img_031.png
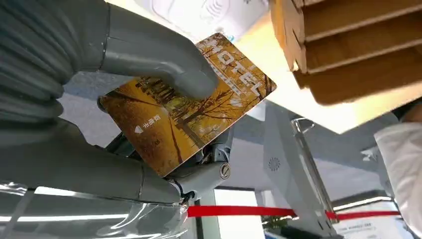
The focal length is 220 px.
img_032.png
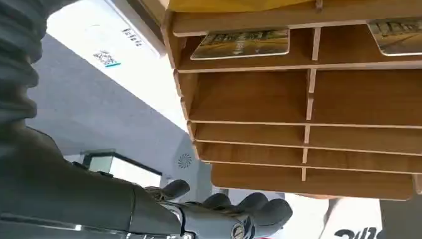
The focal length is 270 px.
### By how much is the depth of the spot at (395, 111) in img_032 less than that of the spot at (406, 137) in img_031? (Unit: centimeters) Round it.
41

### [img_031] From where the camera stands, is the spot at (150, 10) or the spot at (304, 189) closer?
spot at (150, 10)

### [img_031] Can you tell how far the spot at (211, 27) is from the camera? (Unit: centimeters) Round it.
23

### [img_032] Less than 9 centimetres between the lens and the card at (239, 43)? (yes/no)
no

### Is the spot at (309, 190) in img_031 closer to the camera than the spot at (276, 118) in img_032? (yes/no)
no

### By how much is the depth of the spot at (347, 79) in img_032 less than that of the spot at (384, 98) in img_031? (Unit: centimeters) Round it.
23

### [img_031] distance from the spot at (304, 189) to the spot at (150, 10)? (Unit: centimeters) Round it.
125

